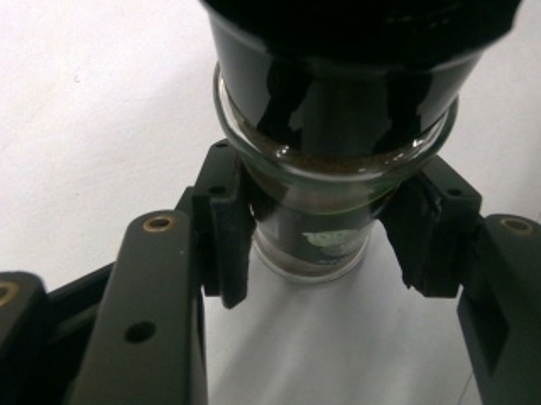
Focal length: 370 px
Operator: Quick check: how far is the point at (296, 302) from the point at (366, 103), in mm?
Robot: 97 mm
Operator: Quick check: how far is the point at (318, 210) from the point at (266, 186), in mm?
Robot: 9 mm
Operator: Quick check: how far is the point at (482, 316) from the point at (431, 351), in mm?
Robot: 77 mm
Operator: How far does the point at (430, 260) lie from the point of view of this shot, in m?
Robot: 0.060 m
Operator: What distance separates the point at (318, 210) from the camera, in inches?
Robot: 2.4 in
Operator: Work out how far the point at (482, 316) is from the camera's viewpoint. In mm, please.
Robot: 48 mm
